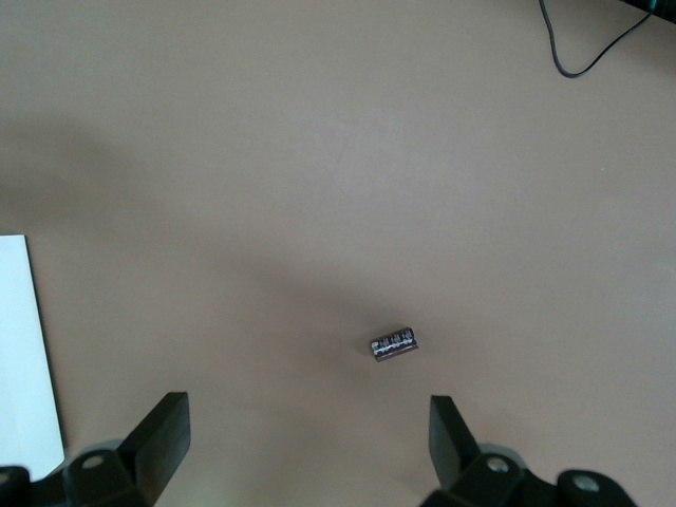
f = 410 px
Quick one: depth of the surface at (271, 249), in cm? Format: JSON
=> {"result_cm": 58.3}
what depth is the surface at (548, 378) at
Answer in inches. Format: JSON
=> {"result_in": 23.0}
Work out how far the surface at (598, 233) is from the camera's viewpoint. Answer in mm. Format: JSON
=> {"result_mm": 556}
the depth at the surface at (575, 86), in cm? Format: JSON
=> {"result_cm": 53.4}
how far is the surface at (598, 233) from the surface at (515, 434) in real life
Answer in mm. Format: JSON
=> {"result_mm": 311}
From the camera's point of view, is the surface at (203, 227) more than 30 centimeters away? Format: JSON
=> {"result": true}
